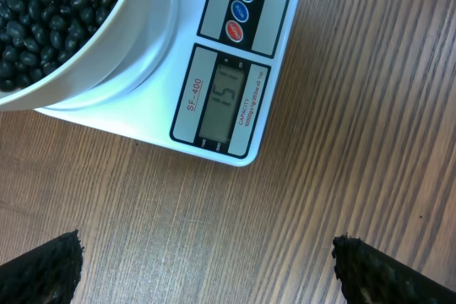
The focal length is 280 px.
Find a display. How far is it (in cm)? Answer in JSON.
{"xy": [223, 100], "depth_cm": 18.8}
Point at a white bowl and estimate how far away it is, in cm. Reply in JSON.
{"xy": [80, 74], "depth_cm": 11.5}
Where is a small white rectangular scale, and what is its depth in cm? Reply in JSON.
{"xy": [194, 111], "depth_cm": 18.7}
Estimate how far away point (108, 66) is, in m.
0.131
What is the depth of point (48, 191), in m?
0.209
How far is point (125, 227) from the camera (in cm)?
20.8
